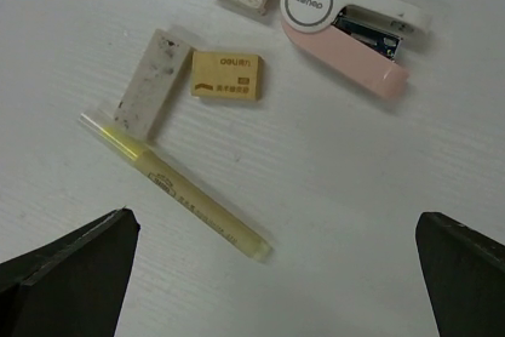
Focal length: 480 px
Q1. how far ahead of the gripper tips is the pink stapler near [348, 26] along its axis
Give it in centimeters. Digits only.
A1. 10

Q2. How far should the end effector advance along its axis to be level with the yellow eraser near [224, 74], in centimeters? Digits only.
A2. 10

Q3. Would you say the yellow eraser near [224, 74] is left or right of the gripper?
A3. left

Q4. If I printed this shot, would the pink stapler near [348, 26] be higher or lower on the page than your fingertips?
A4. higher

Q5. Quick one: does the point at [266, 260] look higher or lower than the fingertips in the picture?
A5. lower

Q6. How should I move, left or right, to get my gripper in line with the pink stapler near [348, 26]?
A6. right

